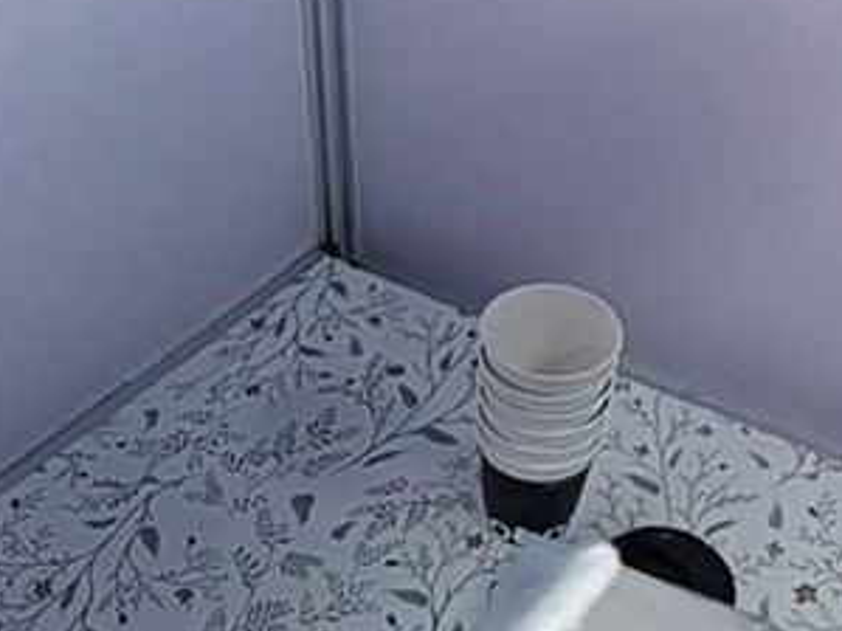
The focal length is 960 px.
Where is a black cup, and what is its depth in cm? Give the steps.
Position in the image: (539, 508)
Opposite edges: (485, 492), (578, 500)
Size in pixels = √((578 − 485)² + (500 − 492)²) = 93 px
Physical size ≈ 6.4 cm
Depth = focal length × physical size / size in pixels = 960 × 6.4 / 93 = 66.1 cm
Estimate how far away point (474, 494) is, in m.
0.714
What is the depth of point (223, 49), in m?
0.837
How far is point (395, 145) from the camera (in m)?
0.947
